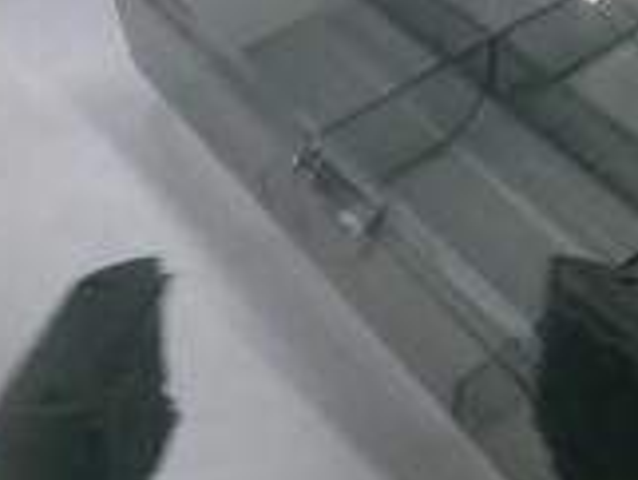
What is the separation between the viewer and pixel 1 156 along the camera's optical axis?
215 millimetres

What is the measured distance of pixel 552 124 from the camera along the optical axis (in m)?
0.206

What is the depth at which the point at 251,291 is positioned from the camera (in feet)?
0.605

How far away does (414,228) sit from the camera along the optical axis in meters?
0.135

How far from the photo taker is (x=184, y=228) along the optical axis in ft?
0.644

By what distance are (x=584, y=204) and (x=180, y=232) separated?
0.294 ft

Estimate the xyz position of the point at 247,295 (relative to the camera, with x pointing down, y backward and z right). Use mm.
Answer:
(12, -184, -15)

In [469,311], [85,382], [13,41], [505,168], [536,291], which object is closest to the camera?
[85,382]

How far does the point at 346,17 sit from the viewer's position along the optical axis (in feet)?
0.777

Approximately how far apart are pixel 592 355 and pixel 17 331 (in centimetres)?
13.4

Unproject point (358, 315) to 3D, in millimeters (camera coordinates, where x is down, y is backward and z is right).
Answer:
(15, -175, 8)

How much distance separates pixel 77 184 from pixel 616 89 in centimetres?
13.2

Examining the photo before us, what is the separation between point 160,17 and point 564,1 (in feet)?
0.355

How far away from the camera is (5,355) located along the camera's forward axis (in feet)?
0.588

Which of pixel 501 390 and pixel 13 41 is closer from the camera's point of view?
pixel 501 390

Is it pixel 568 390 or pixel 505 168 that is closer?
pixel 568 390

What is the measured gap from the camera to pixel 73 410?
2.70 inches

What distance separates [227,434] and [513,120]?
0.331ft

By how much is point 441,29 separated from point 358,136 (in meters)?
0.035

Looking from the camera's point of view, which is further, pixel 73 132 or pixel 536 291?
pixel 73 132

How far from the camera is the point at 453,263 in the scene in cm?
13.1

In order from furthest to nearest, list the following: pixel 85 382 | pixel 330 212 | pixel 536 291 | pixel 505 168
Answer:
pixel 505 168
pixel 536 291
pixel 330 212
pixel 85 382

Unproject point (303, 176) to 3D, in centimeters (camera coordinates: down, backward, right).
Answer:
(-1.1, -15.7, -0.3)
